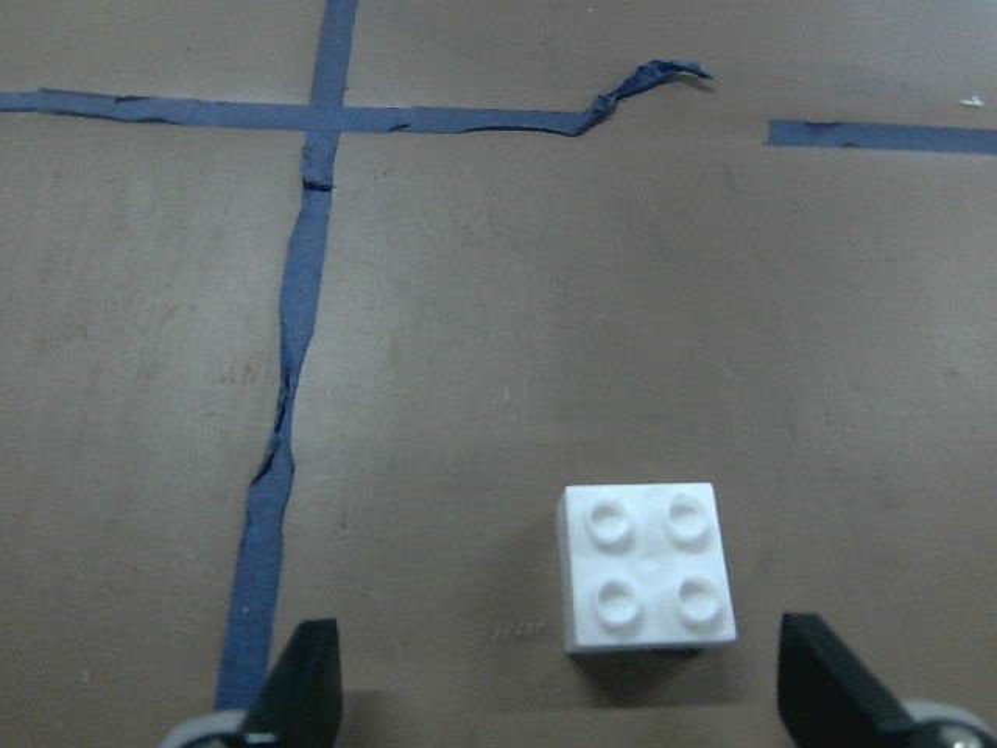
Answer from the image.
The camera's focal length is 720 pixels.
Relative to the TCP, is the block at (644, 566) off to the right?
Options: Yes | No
Yes
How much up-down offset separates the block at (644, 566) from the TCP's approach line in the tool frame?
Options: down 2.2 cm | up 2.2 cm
up 2.2 cm
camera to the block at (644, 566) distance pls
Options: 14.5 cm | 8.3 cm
14.5 cm
